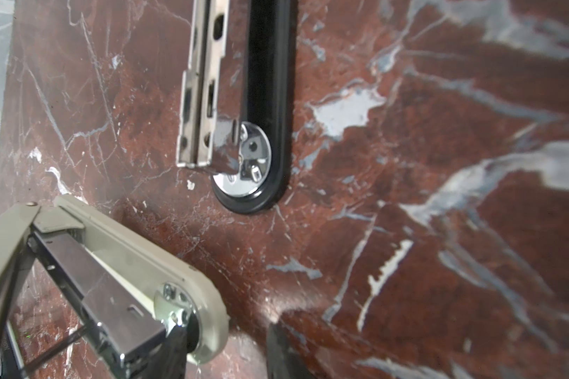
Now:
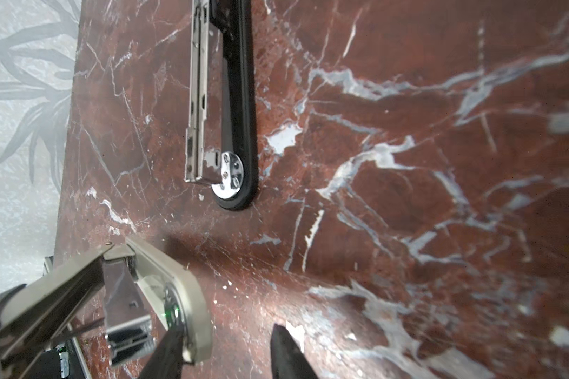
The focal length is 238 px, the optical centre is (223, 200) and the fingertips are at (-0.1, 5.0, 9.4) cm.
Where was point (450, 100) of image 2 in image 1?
out of view
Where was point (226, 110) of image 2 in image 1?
[245, 57]
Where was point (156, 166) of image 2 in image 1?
[124, 131]
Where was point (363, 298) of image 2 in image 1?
out of view
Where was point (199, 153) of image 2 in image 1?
[203, 118]
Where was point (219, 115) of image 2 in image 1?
[237, 63]
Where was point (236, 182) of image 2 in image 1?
[257, 173]
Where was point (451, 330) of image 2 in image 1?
out of view
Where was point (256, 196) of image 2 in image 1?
[284, 198]
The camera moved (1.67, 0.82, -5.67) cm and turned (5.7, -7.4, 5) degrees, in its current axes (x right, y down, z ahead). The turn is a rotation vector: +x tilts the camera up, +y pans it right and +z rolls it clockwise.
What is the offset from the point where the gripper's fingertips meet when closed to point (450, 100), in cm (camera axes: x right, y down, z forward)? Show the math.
Same point in image 1: out of view, so can't triangulate
Depth ~ 8.8 cm
Right of the camera ~ 8.5 cm
Down from the camera ~ -3.5 cm
Offset = (right, down, depth) - fingertips = (8.5, -3.5, 8.8) - (-0.1, 5.0, 9.4) = (8.6, -8.5, -0.6) cm
Between the fingers? no
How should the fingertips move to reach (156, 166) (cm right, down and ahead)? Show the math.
Same point in image 1: (124, 131)
Lens distortion: small
Corrected for the turn = (124, 131) rotated by (-5.7, 7.4, -5) degrees = (156, 165)
Shift in y = 165 - 166 = -1 px, too small to triangulate
Depth ~ 24.0 cm
Right of the camera ~ -6.8 cm
Down from the camera ~ -3.2 cm
Offset = (right, down, depth) - fingertips = (-6.8, -3.2, 24.0) - (-0.1, 5.0, 9.4) = (-6.7, -8.2, 14.6) cm
Between the fingers? no
